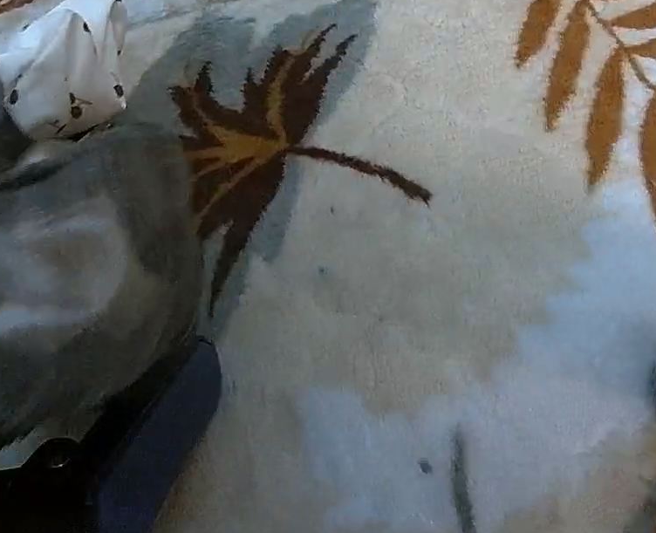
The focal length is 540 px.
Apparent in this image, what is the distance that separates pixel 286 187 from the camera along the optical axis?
0.142 m

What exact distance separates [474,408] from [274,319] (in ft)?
0.162

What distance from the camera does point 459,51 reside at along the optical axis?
151 millimetres

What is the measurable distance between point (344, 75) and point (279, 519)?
12.4 centimetres

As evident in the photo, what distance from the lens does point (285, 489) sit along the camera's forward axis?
0.106m

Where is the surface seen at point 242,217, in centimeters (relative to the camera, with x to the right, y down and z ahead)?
(-2.3, -1.2, 14.0)

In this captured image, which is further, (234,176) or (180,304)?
(234,176)

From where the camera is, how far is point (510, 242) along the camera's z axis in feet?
0.400

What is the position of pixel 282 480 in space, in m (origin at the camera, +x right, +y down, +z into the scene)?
(-0.011, 0.045, 0.107)

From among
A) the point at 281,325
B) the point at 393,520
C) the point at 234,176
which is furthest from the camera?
the point at 234,176

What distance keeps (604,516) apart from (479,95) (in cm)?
11.5

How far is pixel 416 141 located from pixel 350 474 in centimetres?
8.7

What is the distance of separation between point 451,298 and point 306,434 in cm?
4.4

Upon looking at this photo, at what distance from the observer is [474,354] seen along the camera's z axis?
11.2 centimetres

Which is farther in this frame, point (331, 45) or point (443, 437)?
point (331, 45)

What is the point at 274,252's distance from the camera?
134mm

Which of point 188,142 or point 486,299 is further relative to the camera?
point 188,142

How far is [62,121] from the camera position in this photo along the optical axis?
0.377 ft

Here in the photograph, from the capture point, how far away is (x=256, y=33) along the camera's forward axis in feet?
0.570

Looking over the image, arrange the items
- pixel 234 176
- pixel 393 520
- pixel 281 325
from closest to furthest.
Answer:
pixel 393 520, pixel 281 325, pixel 234 176

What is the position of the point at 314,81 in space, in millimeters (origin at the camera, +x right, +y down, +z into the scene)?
(-5, -56, 158)

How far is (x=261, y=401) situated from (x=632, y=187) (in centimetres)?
10.6

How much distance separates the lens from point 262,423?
114mm
